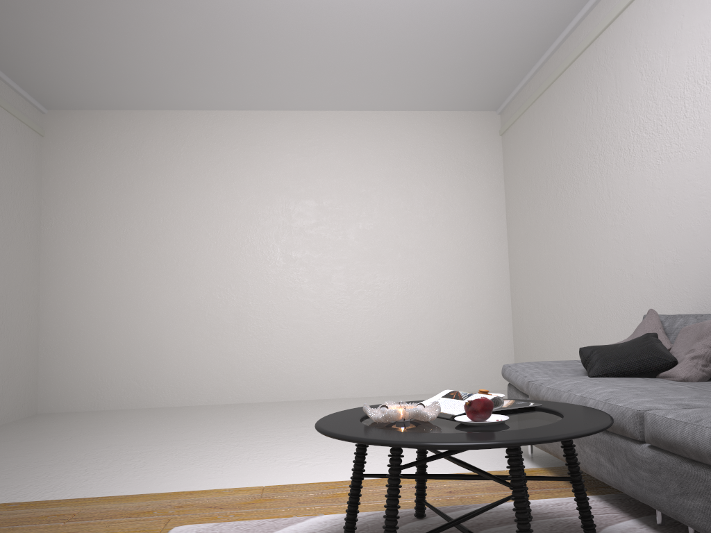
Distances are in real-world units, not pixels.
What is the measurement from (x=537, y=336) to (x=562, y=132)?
6.64 feet

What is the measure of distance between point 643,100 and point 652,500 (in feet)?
9.70

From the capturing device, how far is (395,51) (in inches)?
217

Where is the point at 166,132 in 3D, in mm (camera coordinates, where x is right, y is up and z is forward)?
(-2345, 1481, 6745)

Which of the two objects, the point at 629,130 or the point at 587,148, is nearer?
the point at 629,130

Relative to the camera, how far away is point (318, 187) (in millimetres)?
6873

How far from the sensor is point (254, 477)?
10.4 ft

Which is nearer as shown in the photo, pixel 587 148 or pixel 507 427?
pixel 507 427

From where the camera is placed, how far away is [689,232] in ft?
12.1

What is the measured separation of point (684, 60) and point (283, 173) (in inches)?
169

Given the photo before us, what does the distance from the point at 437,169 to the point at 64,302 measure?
168 inches

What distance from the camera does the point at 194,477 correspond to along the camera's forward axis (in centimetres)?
323

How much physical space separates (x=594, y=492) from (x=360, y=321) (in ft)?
14.1

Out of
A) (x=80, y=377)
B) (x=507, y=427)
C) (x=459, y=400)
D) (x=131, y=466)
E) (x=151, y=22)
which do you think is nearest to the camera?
(x=507, y=427)

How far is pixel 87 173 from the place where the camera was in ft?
21.7

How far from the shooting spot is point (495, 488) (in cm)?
275

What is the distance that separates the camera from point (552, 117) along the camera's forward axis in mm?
5677

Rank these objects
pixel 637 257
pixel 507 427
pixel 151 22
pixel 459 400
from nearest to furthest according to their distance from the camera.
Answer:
pixel 507 427, pixel 459 400, pixel 637 257, pixel 151 22

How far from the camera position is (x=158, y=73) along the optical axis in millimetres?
5803

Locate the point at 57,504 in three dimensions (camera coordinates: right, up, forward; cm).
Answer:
(-144, -107, 276)

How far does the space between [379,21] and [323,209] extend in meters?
2.38

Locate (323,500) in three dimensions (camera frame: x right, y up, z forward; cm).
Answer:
(-24, -101, 266)
